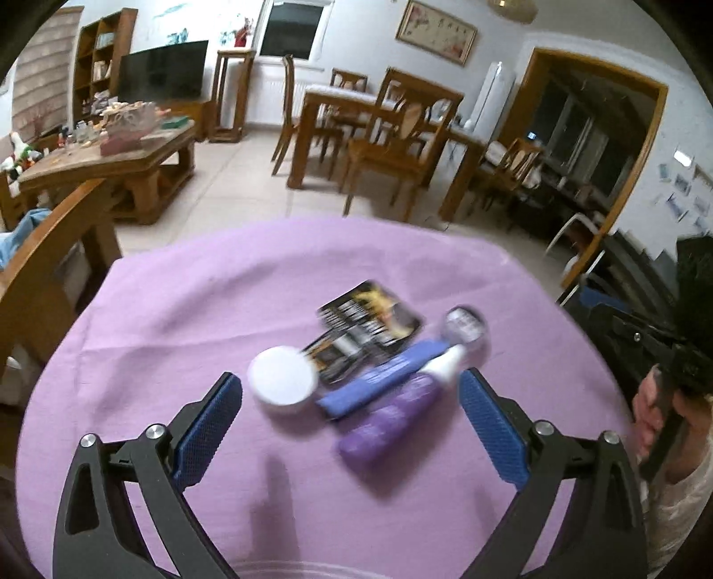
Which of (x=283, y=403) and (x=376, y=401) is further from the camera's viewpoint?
(x=376, y=401)

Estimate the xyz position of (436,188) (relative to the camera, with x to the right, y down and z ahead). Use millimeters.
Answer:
(997, -1291, 2904)

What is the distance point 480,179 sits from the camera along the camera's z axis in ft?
8.284

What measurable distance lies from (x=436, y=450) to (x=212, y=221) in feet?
5.559

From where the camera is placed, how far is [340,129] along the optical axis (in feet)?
6.668

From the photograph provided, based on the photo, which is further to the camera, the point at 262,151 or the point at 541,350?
the point at 262,151

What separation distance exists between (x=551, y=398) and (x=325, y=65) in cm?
380.6

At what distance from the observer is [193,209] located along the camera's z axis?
151.0 cm

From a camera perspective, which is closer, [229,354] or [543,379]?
[229,354]

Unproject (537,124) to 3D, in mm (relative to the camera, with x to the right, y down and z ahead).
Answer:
(3045, -2853, 3032)

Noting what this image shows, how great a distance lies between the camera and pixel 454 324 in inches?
8.13

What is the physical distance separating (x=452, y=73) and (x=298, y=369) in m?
4.200

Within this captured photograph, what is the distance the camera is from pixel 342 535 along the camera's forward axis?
9.6cm

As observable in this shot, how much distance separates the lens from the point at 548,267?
2.336m

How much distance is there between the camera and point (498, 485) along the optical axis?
127mm

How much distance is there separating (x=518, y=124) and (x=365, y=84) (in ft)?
7.623

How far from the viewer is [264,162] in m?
2.254

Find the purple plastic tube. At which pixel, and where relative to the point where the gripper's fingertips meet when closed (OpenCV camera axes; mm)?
[388, 417], offset (19, 25, 0)
